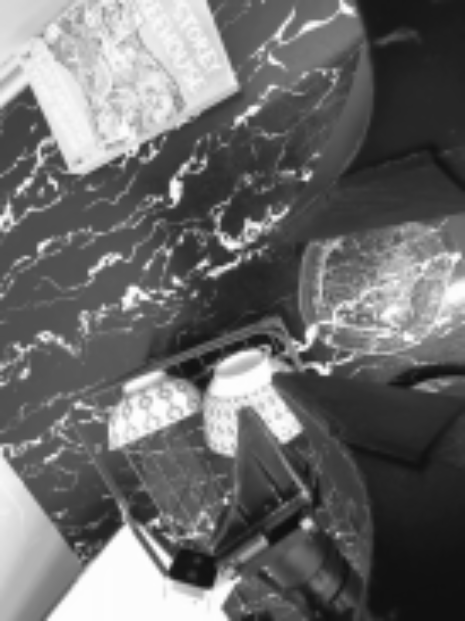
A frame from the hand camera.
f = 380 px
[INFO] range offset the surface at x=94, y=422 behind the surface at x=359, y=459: 466 millimeters
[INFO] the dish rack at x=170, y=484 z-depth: 535 millimeters
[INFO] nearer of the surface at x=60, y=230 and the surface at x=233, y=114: The surface at x=233, y=114
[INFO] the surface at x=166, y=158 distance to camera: 408 millimeters
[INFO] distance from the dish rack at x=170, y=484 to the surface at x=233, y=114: 480 millimeters
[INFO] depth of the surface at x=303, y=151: 380 millimeters
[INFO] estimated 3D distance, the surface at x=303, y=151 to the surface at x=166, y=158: 146 millimeters
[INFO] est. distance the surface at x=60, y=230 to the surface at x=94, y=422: 270 millimeters
